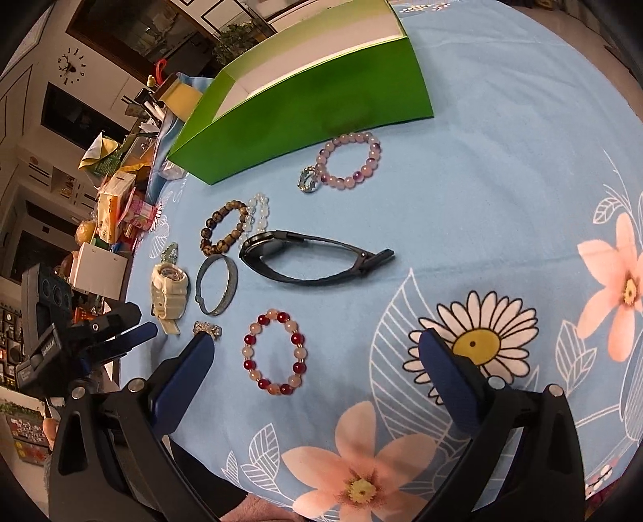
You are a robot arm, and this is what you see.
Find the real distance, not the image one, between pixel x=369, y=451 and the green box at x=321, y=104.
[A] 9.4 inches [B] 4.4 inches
[A] 9.4 inches
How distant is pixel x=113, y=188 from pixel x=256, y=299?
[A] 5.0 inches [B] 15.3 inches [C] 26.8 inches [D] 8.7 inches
[B] 15.3 inches
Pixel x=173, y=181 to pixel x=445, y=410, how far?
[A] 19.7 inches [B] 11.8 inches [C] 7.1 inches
[A] 19.7 inches
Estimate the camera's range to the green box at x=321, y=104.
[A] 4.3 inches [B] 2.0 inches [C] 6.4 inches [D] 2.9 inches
[C] 6.4 inches
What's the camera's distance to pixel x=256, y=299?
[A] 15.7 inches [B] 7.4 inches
[B] 7.4 inches
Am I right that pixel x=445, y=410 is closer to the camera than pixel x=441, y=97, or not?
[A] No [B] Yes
[B] Yes
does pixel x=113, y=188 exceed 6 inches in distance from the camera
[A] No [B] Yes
[B] Yes
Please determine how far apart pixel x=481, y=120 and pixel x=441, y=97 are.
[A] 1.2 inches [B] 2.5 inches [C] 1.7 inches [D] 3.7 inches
[C] 1.7 inches
